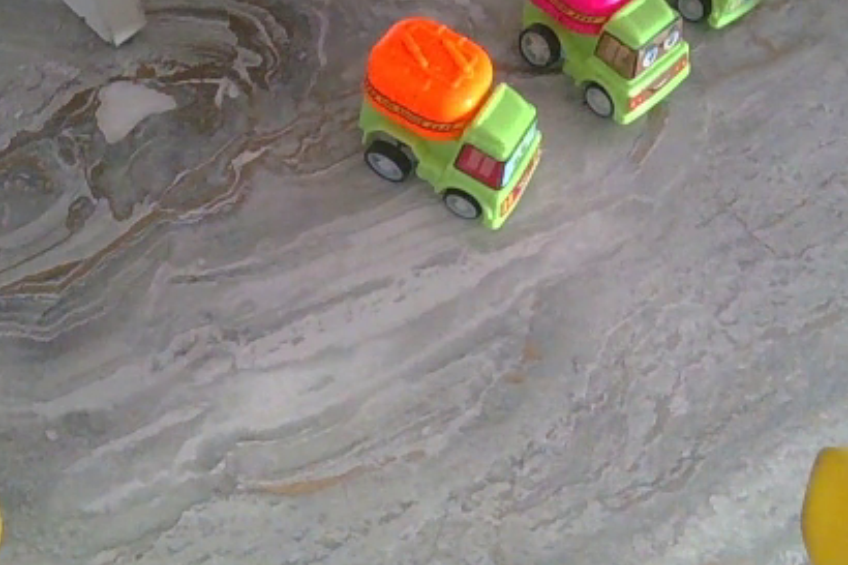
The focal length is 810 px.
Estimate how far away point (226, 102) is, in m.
0.230
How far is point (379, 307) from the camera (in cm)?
20.6
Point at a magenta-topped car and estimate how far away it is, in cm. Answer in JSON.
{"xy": [594, 23], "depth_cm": 21.9}
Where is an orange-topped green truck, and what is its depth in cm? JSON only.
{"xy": [451, 127], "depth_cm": 19.7}
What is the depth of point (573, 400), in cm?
19.9
